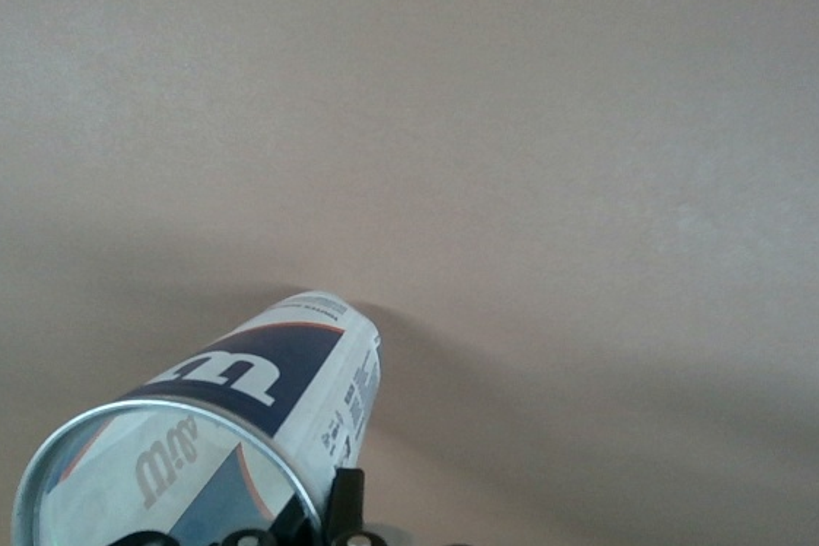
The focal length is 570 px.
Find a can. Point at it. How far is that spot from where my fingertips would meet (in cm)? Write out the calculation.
Where the fingertips would meet: at (329, 523), depth ~ 16.4 cm
Can: at (219, 450), depth ~ 20.7 cm
Ahead = object depth - fingertip depth = 20.7 - 16.4 = 4.3 cm
Right of the fingertips ~ -4.3 cm
Down from the fingertips ~ -1.1 cm
Distance = sqrt(ahead**2 + right**2 + down**2) = sqrt(4.3**2 + (-4.3)**2 + (-1.1)**2) = 6.2 cm
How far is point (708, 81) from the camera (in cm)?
31.3
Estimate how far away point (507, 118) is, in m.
0.327
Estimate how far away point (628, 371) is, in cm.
34.1
